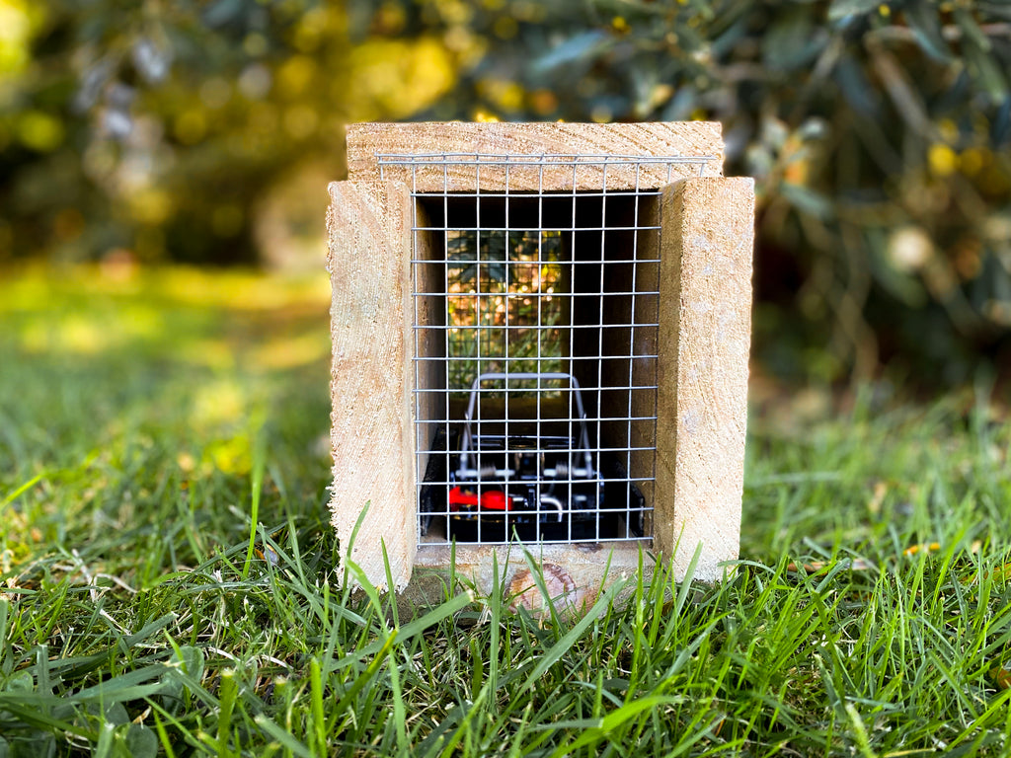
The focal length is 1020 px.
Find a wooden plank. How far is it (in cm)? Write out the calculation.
Position in the image: (372, 373)
Edges: (366, 182), (378, 585)
Apparent span = √((378 - 366)² + (585 - 182)²) = 403 px
Real span ≈ 14.9 cm
Distance from the camera = focal length · real span / apparent span = 1020 · 14.9 / 403 = 37.7 cm
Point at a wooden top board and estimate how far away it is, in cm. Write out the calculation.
Position in the image: (532, 155)
Edges: (349, 155), (720, 155)
Apparent span = 720 - 349 = 371 px
Real span ≈ 14.5 cm
Distance from the camera = focal length · real span / apparent span = 1020 · 14.5 / 371 = 39.9 cm
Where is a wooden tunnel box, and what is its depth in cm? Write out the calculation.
Position in the image: (538, 348)
Edges: (517, 571), (546, 126)
Apparent span = √((546 - 517)² + (571 - 126)²) = 446 px
Real span ≈ 17.6 cm
Distance from the camera = focal length · real span / apparent span = 1020 · 17.6 / 446 = 40.3 cm
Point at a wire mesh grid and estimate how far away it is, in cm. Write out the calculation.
Position in the image: (535, 350)
Edges: (532, 542), (538, 157)
Apparent span = √((538 - 532)² + (542 - 157)²) = 385 px
Real span ≈ 17.2 cm
Distance from the camera = focal length · real span / apparent span = 1020 · 17.2 / 385 = 45.6 cm
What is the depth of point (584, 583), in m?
0.400
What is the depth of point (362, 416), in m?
0.376
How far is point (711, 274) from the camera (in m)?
0.379
